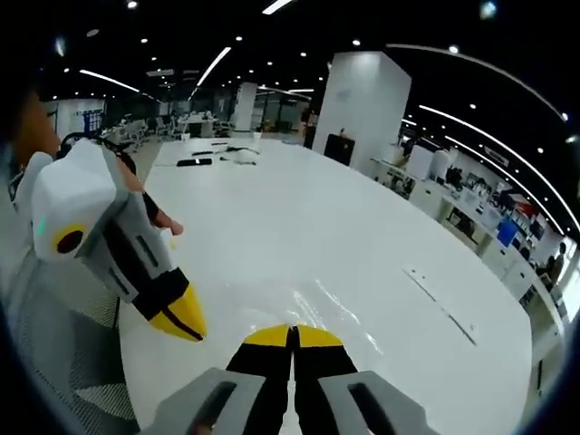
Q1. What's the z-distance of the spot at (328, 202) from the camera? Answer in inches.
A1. Looks like 24.9 in.

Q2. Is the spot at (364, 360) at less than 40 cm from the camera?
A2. Yes.

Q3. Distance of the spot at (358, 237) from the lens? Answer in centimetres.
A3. About 48.2 cm.

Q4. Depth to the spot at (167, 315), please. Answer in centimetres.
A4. Depth: 12.1 cm.

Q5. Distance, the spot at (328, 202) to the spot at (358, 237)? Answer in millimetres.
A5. They're about 196 mm apart.

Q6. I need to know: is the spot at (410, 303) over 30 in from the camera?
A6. No.

